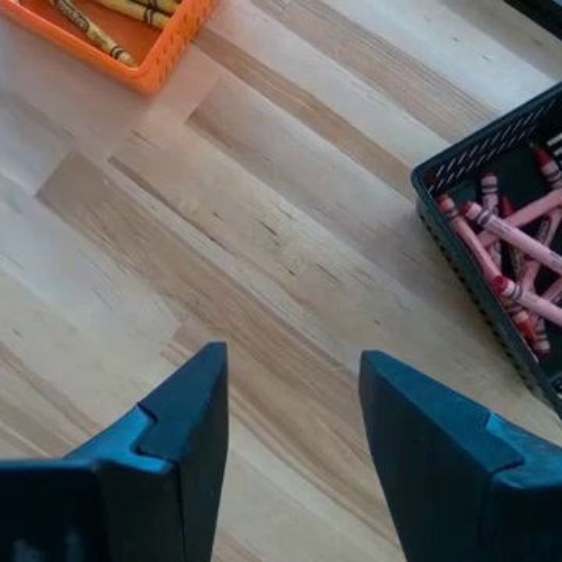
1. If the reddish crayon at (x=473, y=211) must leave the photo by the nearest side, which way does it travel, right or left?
right
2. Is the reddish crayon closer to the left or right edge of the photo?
right
